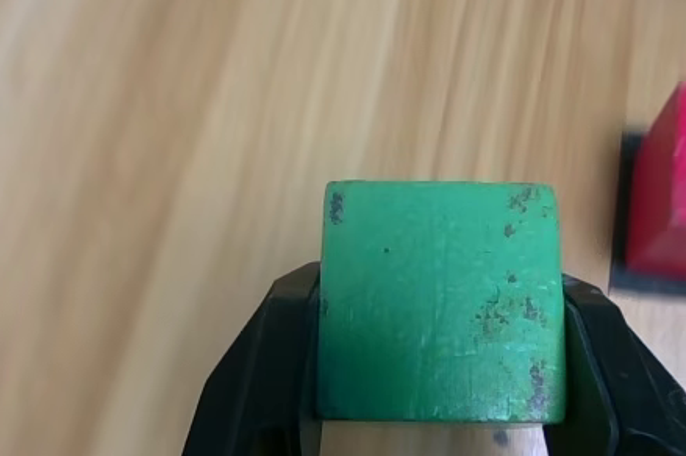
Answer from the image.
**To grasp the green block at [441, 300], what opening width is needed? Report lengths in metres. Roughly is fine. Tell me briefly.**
Around 0.04 m across.

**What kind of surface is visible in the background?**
A light wood-grain surface.

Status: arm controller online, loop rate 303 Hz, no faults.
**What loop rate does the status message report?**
The reported loop rate is 303 Hz.

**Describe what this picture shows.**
A black gripper holds a worn green block above a light wood-grain surface, with a red object on a dark base partly visible at the right.

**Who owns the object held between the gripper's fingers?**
Can't tell from the photo.

